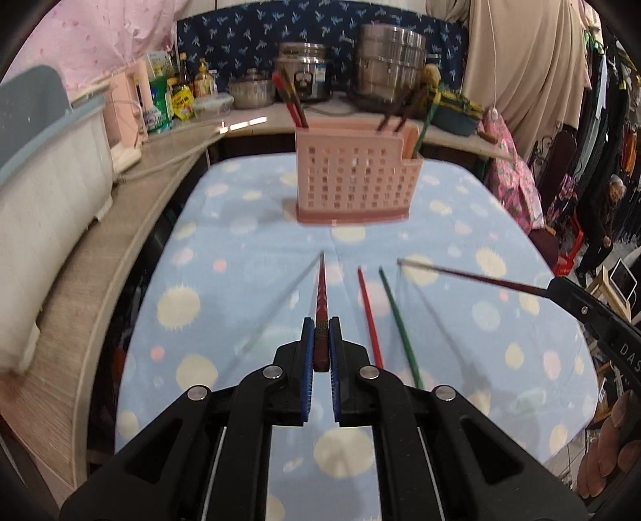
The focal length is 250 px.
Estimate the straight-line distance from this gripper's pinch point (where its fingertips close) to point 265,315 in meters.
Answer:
0.15

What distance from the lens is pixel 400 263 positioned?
0.32 meters

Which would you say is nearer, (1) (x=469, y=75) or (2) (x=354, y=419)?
(2) (x=354, y=419)

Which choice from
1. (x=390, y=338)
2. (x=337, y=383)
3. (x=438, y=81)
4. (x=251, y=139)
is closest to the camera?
(x=337, y=383)

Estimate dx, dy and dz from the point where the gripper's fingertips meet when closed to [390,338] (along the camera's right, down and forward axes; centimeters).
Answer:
(7.4, 5.1, 11.8)

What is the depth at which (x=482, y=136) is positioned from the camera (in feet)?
2.67

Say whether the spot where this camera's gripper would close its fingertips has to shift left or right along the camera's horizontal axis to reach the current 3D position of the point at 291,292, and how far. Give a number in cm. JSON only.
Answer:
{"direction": "left", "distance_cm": 3.5}

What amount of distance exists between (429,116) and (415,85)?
63.1cm

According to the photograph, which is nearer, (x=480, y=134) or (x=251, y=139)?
(x=251, y=139)

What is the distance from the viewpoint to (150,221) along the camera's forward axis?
284 mm

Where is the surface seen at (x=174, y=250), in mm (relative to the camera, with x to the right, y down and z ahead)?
(-219, -13, 323)

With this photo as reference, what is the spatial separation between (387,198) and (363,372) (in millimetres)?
321

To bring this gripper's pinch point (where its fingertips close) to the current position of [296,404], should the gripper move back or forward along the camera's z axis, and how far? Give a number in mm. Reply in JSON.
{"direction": "back", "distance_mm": 67}

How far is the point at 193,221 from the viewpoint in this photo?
36.7 cm

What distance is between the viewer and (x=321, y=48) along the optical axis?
26.61 inches

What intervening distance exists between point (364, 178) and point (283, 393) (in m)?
0.30

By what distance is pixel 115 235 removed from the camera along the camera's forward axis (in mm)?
251

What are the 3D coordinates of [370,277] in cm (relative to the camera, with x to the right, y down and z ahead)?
(6.1, 2.3, 30.4)

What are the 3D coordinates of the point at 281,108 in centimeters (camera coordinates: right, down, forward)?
(-14.4, -55.3, 77.0)

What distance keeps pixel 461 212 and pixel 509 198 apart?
71.1 cm

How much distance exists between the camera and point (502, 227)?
397 millimetres

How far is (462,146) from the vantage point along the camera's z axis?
0.68 m

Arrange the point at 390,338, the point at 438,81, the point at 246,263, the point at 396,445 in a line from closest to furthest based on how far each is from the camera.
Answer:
the point at 396,445 → the point at 390,338 → the point at 246,263 → the point at 438,81

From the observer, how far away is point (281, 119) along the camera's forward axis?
2.174ft

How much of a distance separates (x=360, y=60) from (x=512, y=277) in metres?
0.86

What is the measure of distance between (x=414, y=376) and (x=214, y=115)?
87.4 cm

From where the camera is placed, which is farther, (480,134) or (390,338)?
(480,134)
